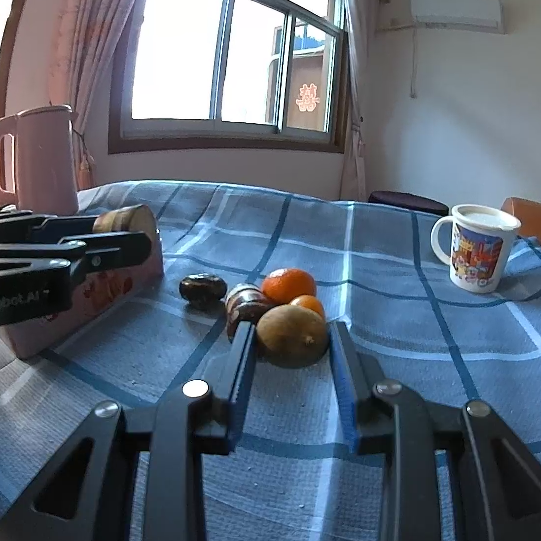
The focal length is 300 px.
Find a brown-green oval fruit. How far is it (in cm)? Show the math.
Position in the image: (292, 334)
Edges: (261, 344), (326, 327)
Span in the image = sqrt((326 - 261)^2 + (344 - 327)^2) = 67 px
True span: about 2.6 cm
Distance = focal length * true span / span in the image = 300 * 2.6 / 67 = 11.6 cm
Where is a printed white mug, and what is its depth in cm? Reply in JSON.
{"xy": [484, 231], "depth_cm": 30.2}
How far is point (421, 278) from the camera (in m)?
0.366
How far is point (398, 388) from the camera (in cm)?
7.6
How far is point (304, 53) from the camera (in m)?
1.928
